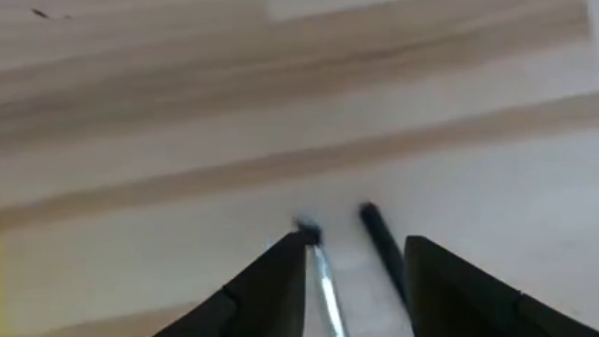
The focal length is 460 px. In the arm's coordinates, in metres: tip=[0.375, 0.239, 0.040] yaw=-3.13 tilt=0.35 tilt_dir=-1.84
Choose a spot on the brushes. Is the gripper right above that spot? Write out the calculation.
Brushes: pixel (334, 306)
Going straight down, the gripper lands at: (329, 225)
Error right in the picture: about 0.002 m
Error up in the picture: about -0.029 m
Picture right, in the arm's axes = (cos(yaw), sin(yaw)) = (cos(-3.13), sin(-3.13)) = (-1.000, -0.012)
Picture up, in the arm's axes = (-sin(yaw), cos(yaw)) = (0.012, -1.000)
Move = error right * picture right + error up * picture up = 0.002 * (-1.000, -0.012) + (-0.029) * (0.012, -1.000) = (-0.002, 0.029) m
Goal = tip + move = (0.375, 0.239) + (-0.002, 0.029) = (0.373, 0.268) m
Length of the move = sqrt((-0.002)^2 + 0.029^2) = 0.029 m
Lined up (within 0.02 m)? 0.029 >= 0.02, so no
